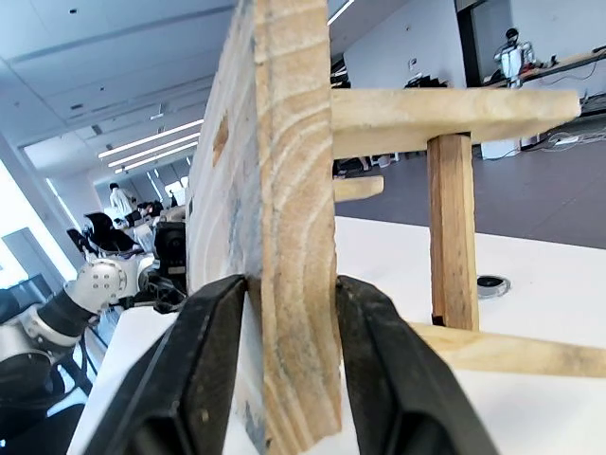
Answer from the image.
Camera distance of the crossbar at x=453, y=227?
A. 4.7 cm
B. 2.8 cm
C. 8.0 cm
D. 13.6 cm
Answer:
D
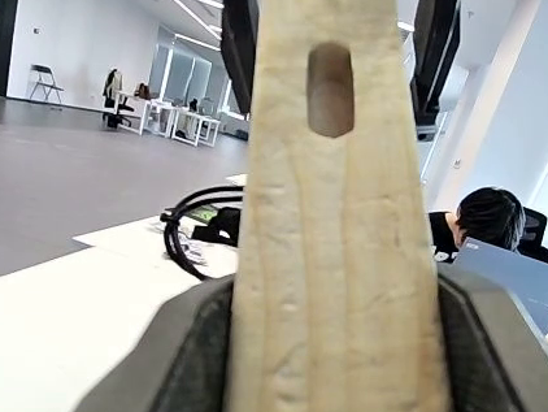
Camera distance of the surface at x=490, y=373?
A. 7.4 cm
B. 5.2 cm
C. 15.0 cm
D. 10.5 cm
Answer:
B
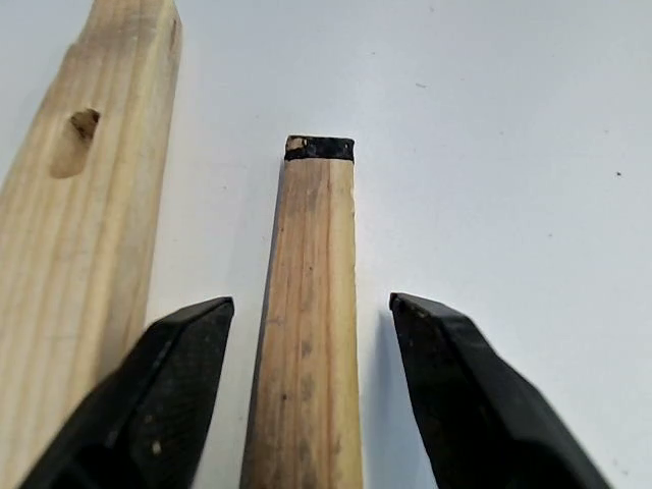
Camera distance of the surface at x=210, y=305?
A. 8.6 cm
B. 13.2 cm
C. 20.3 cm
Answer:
A
